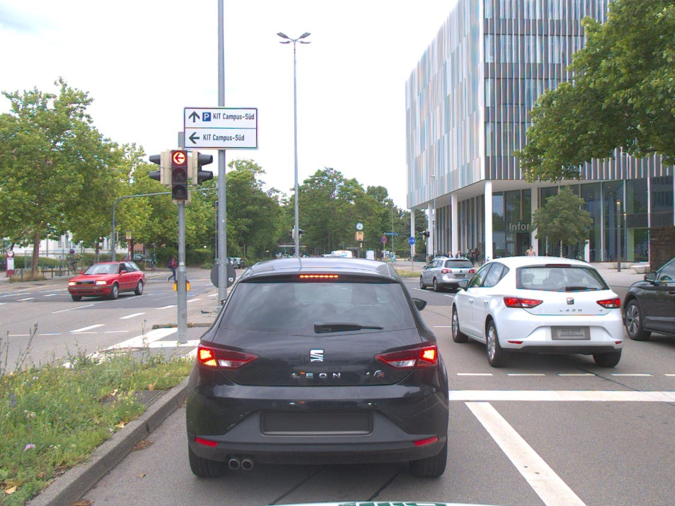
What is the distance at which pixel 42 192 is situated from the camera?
43675mm

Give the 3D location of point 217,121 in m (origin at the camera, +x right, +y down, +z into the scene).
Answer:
(-2.81, -2.92, 16.02)

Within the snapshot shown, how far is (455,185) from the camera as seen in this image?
76193mm

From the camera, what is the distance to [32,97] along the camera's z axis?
4420cm

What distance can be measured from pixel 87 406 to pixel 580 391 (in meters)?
5.08

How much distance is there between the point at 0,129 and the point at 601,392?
141 ft

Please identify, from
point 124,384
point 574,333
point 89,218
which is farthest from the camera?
point 89,218

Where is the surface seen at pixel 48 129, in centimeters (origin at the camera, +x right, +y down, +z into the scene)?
(-1846, -755, 4420)

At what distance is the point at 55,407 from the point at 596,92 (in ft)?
63.3

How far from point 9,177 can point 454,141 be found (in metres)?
48.7

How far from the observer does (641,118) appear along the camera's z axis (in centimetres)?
2017

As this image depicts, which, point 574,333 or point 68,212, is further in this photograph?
point 68,212

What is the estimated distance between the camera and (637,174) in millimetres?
65904

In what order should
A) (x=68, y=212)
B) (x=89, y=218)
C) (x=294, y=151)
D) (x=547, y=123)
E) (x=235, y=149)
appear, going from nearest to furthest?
(x=235, y=149) → (x=547, y=123) → (x=294, y=151) → (x=68, y=212) → (x=89, y=218)

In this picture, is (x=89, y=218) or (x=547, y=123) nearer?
(x=547, y=123)

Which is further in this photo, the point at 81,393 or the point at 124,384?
the point at 124,384

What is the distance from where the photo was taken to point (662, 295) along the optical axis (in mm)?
11393

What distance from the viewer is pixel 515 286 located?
344 inches

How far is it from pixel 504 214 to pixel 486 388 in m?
73.6

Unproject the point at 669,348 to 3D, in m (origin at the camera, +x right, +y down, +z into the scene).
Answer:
(5.46, 1.50, 11.08)

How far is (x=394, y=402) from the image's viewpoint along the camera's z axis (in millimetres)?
4039

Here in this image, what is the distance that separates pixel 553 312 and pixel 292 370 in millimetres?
4909

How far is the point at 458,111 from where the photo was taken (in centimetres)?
7464
